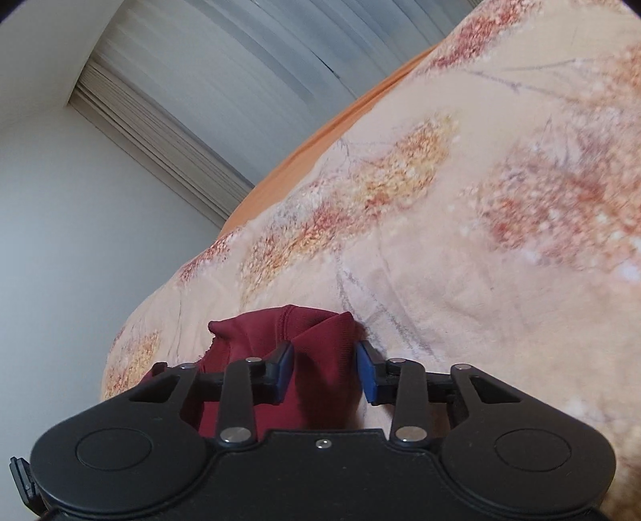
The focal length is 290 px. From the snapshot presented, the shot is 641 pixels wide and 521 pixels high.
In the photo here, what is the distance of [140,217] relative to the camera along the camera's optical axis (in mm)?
2021

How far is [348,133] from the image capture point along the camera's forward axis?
40.9 centimetres

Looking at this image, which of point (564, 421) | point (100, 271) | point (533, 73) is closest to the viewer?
point (564, 421)

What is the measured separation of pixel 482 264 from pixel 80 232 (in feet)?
7.336

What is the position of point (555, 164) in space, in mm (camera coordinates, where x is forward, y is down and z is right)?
(123, -64, 130)

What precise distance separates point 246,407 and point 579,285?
12.7cm

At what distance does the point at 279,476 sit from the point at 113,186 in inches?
103.85

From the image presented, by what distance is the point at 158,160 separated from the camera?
7.396 ft

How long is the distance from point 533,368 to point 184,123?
2.719m

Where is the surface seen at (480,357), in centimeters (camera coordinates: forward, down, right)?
(11.2, 3.4, 6.6)

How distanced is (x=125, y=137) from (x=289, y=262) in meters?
2.816

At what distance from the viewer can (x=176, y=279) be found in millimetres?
530

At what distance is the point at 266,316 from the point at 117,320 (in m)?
1.822

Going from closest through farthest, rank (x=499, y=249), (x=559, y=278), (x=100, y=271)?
(x=559, y=278) → (x=499, y=249) → (x=100, y=271)

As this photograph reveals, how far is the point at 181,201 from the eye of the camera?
2.474 metres

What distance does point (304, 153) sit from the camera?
3.189 ft

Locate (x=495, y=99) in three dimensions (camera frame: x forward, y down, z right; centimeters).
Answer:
(19.3, -15.2, 14.6)

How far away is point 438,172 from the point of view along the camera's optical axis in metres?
0.213

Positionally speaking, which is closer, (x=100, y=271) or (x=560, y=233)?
(x=560, y=233)

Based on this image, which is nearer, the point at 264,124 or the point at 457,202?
the point at 457,202

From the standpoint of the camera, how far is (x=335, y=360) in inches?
5.52

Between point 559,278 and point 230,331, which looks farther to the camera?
point 230,331

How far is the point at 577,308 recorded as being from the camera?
0.085 metres
